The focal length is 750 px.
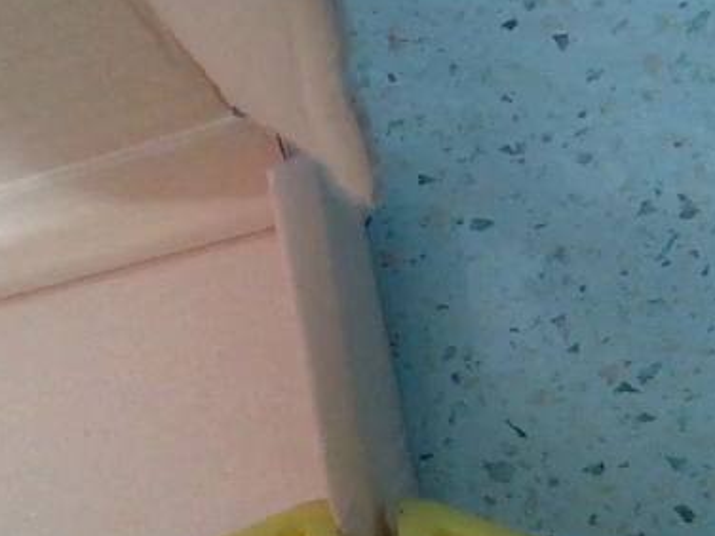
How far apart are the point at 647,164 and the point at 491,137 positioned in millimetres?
24

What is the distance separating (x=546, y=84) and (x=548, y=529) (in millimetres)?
70

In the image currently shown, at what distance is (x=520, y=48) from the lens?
11.8 centimetres

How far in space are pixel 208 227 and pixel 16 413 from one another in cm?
5.4

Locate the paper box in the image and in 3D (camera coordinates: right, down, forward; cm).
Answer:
(37, 407), at (-5.9, 2.6, 13.8)

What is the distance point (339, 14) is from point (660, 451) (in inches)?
3.39

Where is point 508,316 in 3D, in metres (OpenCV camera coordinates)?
(0.024, 0.008, 0.118)

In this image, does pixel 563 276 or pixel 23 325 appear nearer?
pixel 563 276

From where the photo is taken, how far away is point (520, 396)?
0.385 feet

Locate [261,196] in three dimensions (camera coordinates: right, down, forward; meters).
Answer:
(-0.015, -0.011, 0.120)

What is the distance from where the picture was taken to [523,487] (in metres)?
0.12

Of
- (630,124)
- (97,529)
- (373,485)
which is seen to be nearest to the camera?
(373,485)

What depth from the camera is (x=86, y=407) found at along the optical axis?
0.442 feet

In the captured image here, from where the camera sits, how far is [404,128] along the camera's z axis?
12.4 cm

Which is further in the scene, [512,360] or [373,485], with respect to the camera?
[512,360]

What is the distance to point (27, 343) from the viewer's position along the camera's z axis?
13.9cm

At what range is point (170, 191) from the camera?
122 millimetres

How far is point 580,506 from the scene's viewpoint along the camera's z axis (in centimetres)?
11.4
